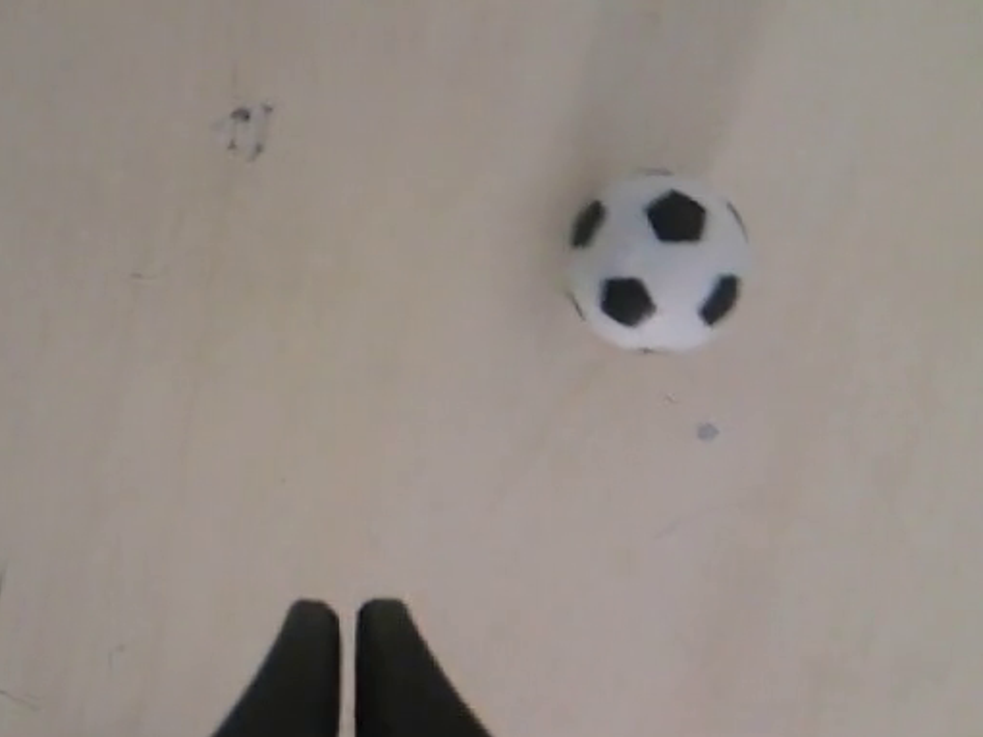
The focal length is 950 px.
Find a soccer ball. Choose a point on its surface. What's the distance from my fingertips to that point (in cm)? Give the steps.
Where the fingertips would meet: pixel (359, 669), depth ≈ 12.0 cm
Soccer ball: pixel (660, 263), depth ≈ 17.8 cm
Ahead = object depth - fingertip depth = 17.8 - 12.0 = 5.8 cm
Right of the fingertips ≈ 5.6 cm
Down from the fingertips ≈ -6.0 cm
Total distance = √(ahead² + right² + down²) = √(5.8² + 5.6² + (-6.0)²) = 10.0 cm
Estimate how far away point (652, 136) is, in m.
0.205
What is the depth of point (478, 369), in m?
0.212
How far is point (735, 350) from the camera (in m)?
0.222
